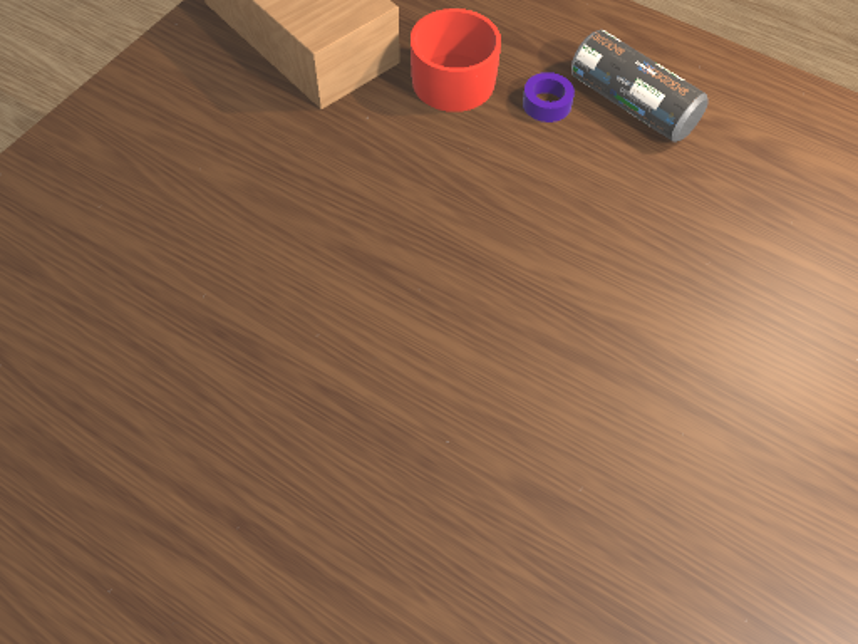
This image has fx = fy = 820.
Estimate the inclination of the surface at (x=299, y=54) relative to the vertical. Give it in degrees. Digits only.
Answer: 1
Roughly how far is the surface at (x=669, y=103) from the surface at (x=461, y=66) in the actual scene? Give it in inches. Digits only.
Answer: 8.7
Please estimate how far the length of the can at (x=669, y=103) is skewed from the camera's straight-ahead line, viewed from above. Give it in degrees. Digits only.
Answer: 47
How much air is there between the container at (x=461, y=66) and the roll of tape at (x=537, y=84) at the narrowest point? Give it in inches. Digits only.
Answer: 1.2
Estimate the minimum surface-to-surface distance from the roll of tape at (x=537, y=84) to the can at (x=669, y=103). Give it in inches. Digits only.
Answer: 0.4
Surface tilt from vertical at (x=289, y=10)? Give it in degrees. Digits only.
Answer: 90
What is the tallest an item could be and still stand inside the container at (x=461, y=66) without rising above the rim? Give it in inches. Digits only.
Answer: 2.1
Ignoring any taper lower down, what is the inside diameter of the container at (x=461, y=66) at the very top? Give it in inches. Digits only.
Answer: 3.2
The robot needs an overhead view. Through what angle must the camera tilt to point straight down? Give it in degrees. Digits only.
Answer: 30
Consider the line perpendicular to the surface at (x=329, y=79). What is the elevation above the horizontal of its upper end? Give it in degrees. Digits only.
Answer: 0
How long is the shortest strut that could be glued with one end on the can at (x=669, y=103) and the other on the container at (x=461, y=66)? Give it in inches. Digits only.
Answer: 3.0
